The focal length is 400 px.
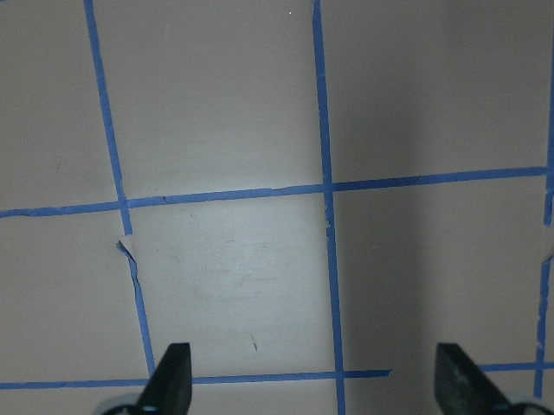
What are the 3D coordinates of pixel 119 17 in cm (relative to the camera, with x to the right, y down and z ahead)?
(-17.3, -20.3, 42.8)

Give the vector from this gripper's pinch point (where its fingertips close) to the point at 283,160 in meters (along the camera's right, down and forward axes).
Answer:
(-0.009, -0.111, 0.289)

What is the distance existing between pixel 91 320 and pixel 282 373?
9.94 inches

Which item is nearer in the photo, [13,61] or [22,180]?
[13,61]

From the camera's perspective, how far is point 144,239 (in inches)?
18.94

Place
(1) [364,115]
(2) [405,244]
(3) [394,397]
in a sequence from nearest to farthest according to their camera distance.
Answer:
(1) [364,115] < (2) [405,244] < (3) [394,397]

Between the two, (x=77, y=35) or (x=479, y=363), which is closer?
(x=77, y=35)

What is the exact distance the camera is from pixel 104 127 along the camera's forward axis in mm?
455

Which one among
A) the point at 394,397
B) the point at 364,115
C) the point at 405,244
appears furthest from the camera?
the point at 394,397

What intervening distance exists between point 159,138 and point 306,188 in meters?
0.176

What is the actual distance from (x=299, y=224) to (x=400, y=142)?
14.4 centimetres

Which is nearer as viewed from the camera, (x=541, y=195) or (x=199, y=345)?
(x=541, y=195)

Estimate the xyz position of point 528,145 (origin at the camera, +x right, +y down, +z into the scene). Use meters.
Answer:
(0.267, -0.066, 0.430)

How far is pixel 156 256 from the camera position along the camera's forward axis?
0.485 meters

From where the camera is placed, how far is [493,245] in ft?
1.496

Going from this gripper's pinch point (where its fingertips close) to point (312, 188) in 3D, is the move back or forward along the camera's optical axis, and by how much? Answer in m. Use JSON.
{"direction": "forward", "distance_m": 0.294}

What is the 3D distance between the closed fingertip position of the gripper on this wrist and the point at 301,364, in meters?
0.372

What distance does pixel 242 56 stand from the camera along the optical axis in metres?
0.428

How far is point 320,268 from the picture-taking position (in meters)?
0.475

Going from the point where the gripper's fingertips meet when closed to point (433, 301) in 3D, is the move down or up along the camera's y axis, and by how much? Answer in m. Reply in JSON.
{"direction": "down", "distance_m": 0.054}

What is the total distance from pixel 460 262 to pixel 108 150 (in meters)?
0.425

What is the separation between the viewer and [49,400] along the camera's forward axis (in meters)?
0.540

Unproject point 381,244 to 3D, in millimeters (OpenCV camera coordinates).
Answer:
(116, 44, 464)

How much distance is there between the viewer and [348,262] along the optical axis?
0.471 meters

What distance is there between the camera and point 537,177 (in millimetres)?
437

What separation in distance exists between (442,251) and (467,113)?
0.509ft

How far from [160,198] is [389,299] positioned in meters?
0.296
